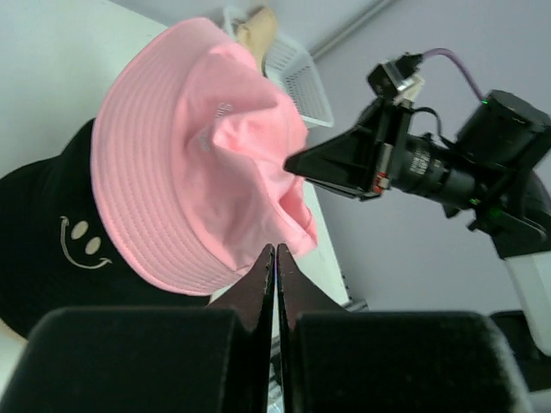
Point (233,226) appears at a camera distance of 283 millimetres.
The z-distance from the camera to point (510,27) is 704 millimetres.
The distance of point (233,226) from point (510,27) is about 784 millimetres.
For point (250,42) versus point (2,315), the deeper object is point (250,42).
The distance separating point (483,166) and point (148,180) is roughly 313 millimetres.
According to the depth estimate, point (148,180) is 271 millimetres from the camera.
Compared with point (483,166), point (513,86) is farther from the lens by 378 millimetres.
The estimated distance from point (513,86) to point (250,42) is 587 millimetres.
